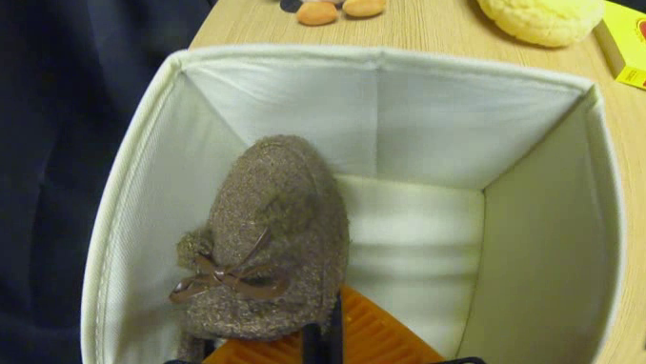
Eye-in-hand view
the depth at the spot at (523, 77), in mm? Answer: Depth: 99 millimeters.
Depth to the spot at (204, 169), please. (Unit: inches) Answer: Roughly 6.6 inches.
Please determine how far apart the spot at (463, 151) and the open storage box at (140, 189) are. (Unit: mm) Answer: About 173 millimeters.
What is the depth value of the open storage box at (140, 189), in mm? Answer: Somewhere near 122 millimeters.
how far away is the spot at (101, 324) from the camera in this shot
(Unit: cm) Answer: The spot at (101, 324) sits about 9.6 centimeters away.
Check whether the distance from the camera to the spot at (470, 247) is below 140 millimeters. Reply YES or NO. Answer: NO.
